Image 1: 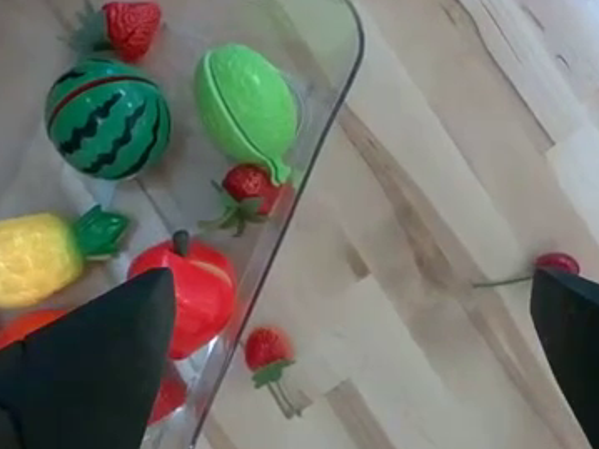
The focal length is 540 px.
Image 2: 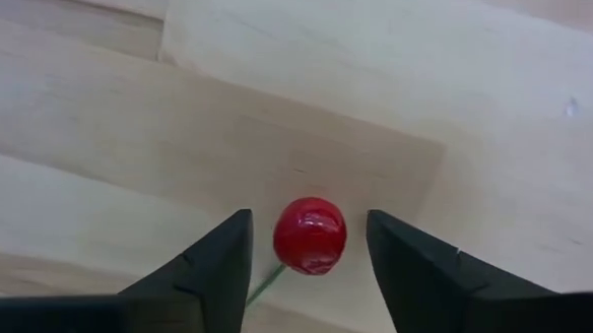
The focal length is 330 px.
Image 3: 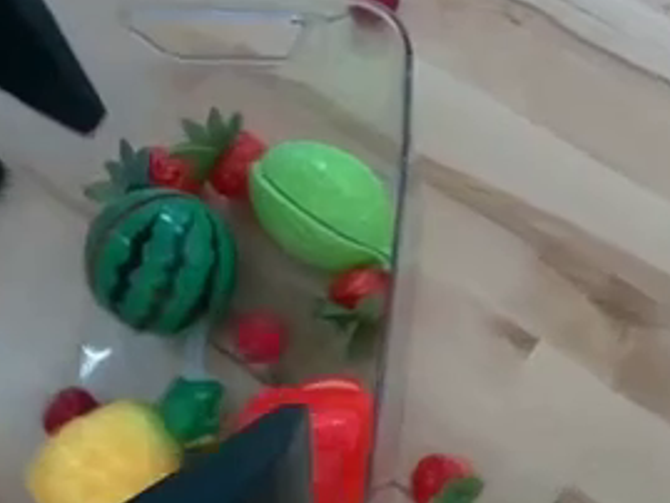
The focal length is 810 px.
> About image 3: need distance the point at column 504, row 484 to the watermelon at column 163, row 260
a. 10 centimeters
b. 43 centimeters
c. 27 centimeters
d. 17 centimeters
d
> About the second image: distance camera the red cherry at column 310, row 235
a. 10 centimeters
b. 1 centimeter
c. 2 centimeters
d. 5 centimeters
a
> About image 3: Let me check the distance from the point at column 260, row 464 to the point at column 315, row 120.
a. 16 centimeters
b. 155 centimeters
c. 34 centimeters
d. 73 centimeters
c
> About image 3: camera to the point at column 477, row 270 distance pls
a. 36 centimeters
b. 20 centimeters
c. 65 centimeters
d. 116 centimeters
a
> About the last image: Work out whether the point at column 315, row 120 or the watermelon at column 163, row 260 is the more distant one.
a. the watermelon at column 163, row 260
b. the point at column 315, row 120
b
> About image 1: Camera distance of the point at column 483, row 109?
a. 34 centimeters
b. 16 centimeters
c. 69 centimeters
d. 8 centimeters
a
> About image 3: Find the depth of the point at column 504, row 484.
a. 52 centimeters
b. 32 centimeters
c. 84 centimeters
b
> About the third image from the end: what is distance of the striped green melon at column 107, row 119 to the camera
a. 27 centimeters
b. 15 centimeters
a
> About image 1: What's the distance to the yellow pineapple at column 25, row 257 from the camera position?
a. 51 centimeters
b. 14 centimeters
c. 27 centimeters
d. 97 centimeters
c
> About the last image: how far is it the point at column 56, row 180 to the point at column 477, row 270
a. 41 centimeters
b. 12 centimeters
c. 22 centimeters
c
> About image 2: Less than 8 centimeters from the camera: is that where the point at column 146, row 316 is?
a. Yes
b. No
a
